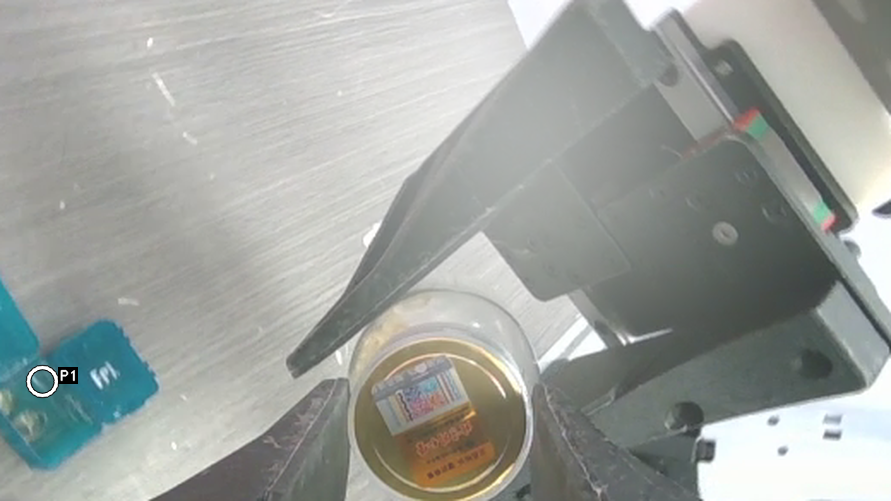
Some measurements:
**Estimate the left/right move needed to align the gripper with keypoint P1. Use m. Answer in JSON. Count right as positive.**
{"right_m": -0.156}

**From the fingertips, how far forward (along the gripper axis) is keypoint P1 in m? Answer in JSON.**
{"result_m": 0.066}

